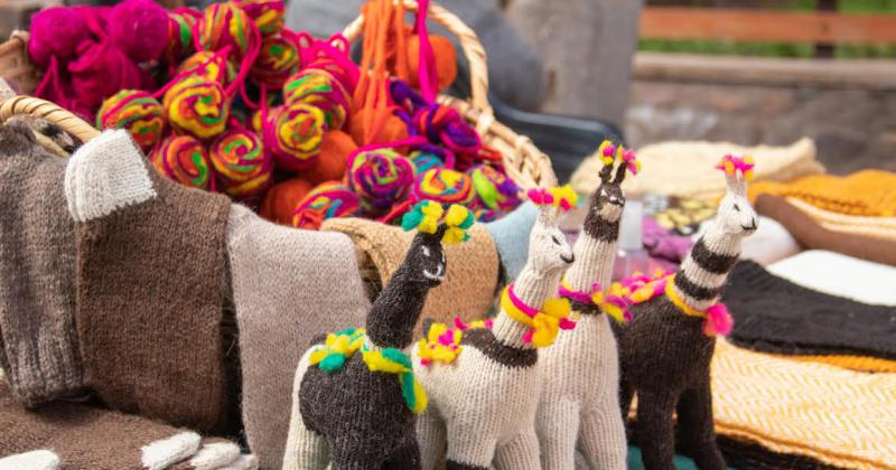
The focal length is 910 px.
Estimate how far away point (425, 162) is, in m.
1.042
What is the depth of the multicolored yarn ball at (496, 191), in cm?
100.9
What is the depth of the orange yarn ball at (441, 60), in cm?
120.6
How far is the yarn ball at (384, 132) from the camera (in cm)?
106.2
